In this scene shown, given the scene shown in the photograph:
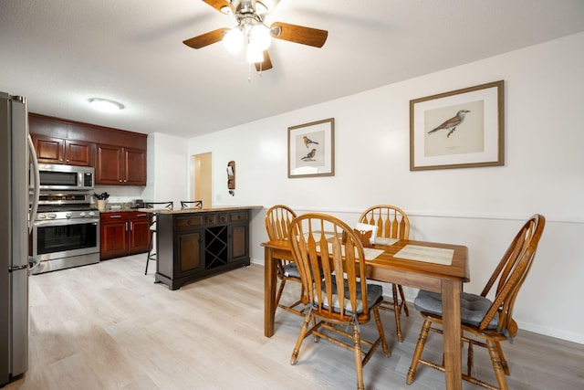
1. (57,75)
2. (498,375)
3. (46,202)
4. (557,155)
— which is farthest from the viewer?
(46,202)

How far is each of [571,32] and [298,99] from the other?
2.41 m

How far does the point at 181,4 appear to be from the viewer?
1.55 metres

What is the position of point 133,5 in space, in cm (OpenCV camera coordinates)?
(-102, -122, 156)

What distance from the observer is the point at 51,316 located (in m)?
2.18

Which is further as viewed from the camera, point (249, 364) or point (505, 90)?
point (505, 90)

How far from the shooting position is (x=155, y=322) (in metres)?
2.07

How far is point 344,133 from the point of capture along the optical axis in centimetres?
302

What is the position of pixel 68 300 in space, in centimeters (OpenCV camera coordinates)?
(-232, 109, 251)

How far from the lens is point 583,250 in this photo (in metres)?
1.84

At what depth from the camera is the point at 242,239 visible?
372 centimetres

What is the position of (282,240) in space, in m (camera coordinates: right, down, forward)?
(-0.08, 0.37, 1.94)

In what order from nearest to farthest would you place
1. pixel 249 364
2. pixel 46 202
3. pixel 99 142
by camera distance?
pixel 249 364 → pixel 46 202 → pixel 99 142

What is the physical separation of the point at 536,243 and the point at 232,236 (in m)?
3.19

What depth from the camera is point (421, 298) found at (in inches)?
57.4

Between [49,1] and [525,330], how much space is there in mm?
4217

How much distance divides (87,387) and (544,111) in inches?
148

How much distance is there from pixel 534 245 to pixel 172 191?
5248mm

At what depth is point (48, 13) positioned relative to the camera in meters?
1.61

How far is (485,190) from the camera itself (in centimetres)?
219

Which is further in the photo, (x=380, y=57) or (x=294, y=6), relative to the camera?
(x=380, y=57)

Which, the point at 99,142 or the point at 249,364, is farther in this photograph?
the point at 99,142

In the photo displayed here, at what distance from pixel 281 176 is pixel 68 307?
2.76 m
